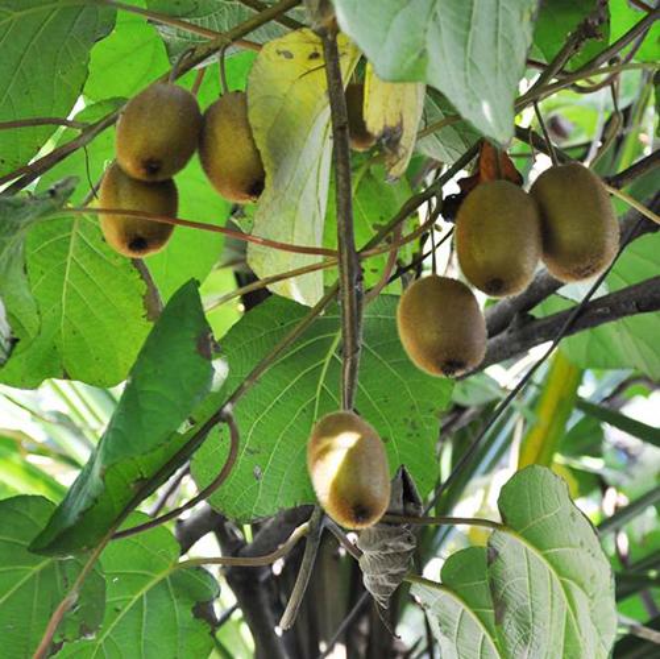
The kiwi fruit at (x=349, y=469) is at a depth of 91.8 centimeters.
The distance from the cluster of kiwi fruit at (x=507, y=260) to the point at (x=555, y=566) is 25.0 centimeters.
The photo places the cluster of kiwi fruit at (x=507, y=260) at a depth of 93.3 centimeters.
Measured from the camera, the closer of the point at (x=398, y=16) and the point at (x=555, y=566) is the point at (x=398, y=16).
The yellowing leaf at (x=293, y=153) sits 99.0 centimeters from the camera.
